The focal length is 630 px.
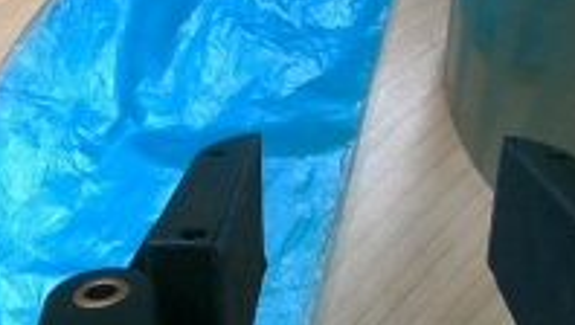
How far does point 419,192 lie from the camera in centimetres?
18.7

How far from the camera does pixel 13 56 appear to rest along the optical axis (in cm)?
20.9

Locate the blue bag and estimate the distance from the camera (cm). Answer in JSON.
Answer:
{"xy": [187, 68], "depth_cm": 21.3}

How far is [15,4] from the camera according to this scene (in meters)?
0.24

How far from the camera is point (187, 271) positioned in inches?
3.00

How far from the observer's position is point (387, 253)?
17.7 centimetres

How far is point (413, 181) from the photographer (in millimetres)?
189

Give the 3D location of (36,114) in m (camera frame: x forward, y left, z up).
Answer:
(0.199, 0.077, 0.015)

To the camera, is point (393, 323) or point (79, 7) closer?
point (393, 323)

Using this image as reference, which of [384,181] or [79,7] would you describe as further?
[79,7]

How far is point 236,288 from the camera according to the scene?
0.09m

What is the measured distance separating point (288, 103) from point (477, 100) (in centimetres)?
6.2

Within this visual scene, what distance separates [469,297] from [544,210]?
8.9cm

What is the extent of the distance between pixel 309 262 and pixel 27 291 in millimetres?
77

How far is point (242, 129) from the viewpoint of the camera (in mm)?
200

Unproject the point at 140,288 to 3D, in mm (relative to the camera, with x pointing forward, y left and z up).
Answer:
(73, 17, -15)

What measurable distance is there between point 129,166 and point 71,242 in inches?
1.11

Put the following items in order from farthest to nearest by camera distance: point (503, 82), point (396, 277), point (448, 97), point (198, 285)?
point (448, 97) > point (396, 277) > point (503, 82) > point (198, 285)
